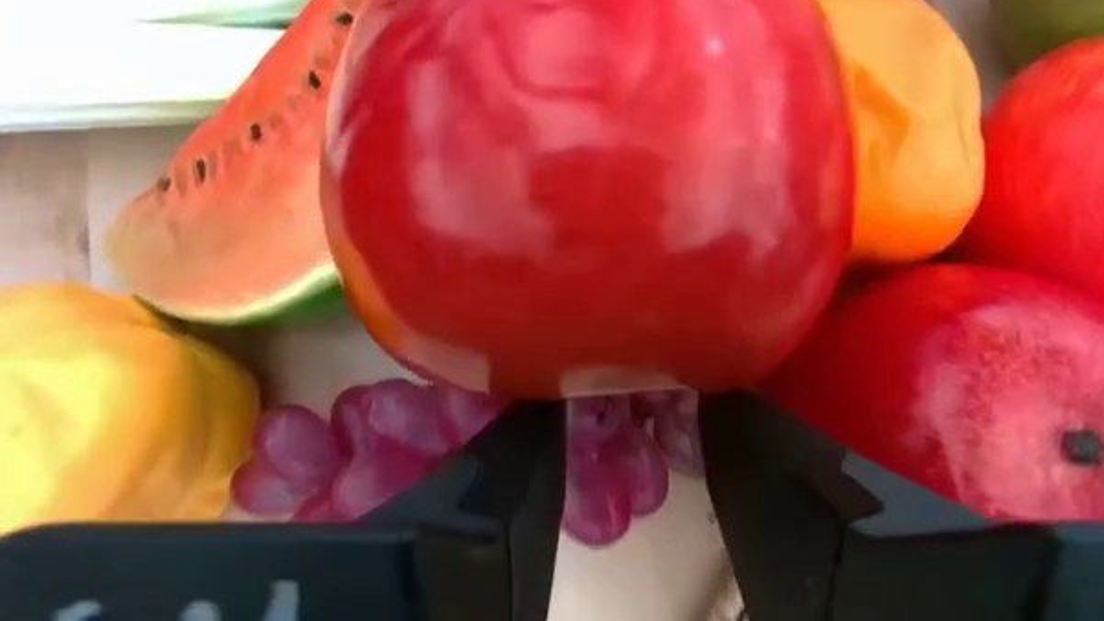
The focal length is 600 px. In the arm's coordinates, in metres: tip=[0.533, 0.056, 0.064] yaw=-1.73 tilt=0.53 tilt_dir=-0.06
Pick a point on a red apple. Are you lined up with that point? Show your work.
Red apple: pixel (588, 173)
Going straight down, the gripper lands at: (642, 395)
Error right in the picture ≈ -0.007 m
Error up in the picture ≈ 0.024 m
Picture right, in the arm's axes = (cos(yaw), sin(yaw)) = (cos(-1.73), sin(-1.73)) = (-0.159, -0.987)
Picture up, in the arm's axes = (-sin(yaw), cos(yaw)) = (0.987, -0.159)
Move = error right × picture right + error up × picture up = -0.007 × (-0.159, -0.987) + 0.024 × (0.987, -0.159) = (0.025, 0.003) m
Goal = tip + move = (0.533, 0.056) + (0.025, 0.003) = (0.558, 0.059) m
Length of the move = √(0.025² + 0.003²) = 0.025 m
Lined up (within 0.02 m)? 0.025 ≥ 0.02, so no
